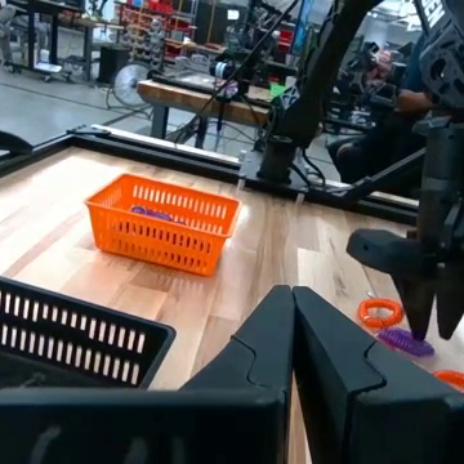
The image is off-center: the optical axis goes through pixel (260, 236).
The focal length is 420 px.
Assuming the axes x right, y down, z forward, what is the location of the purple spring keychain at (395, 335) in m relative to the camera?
0.134, 0.098, 0.412
